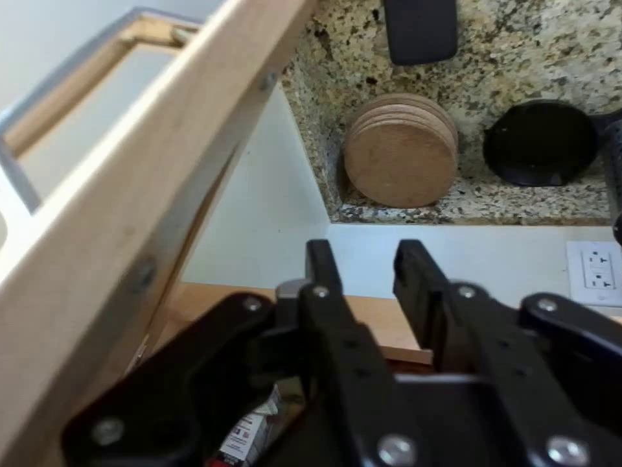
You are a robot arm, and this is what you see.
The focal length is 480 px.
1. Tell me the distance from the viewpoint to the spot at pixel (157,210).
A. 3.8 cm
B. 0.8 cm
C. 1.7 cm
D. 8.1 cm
D. 8.1 cm
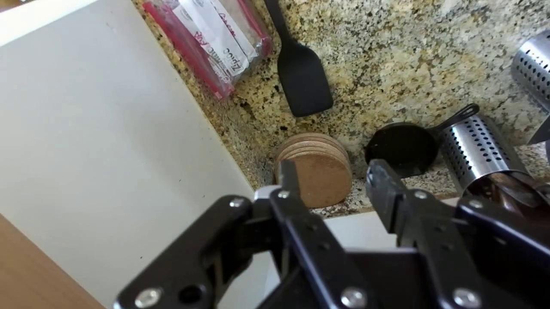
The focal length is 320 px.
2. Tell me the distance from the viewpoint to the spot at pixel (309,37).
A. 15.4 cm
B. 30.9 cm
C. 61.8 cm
C. 61.8 cm
